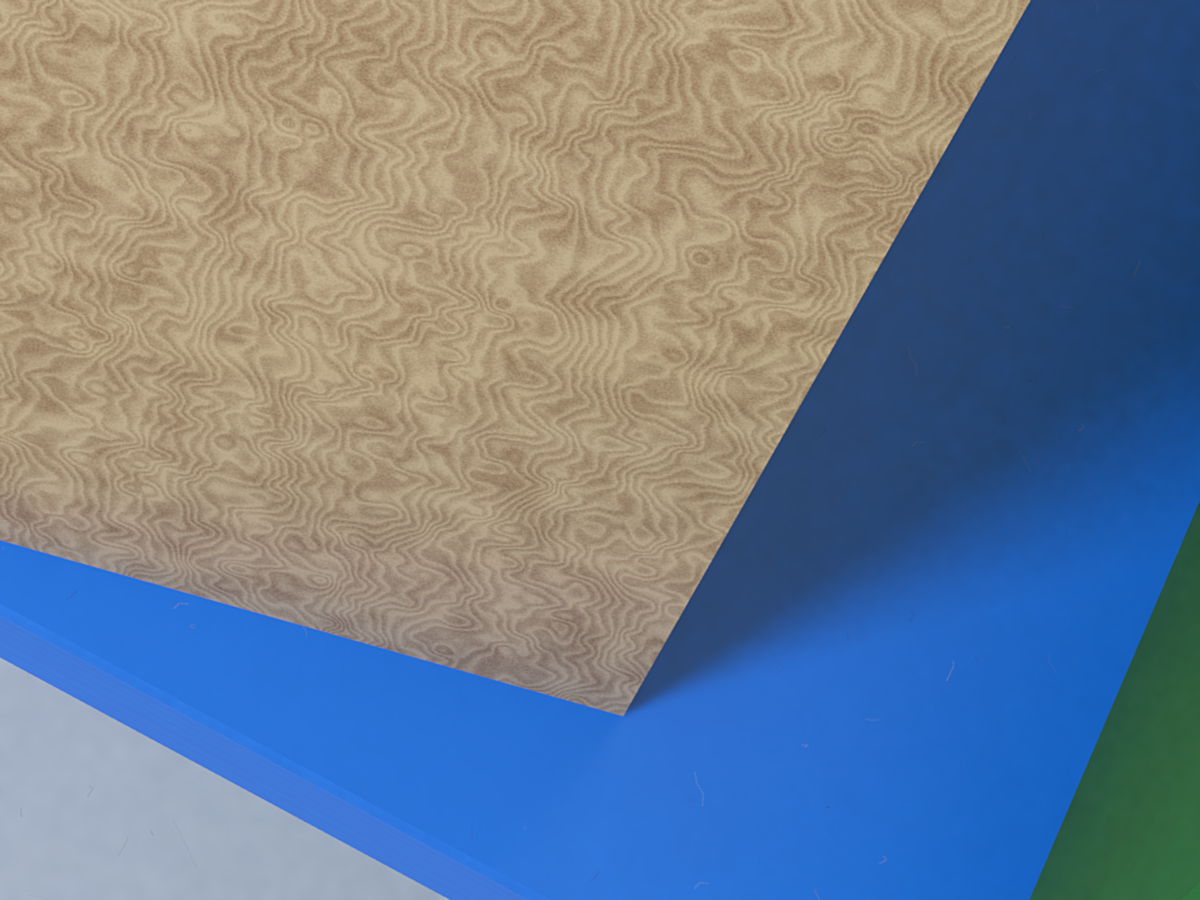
| the point at column 674, row 199 observed depth (mm) | 707 |
| the point at column 375, row 547 distance from lens (mm) | 861 |
| the point at column 318, row 354 distance to camera (mm) | 786 |
| distance camera to the point at column 675, row 502 (mm) | 812 |
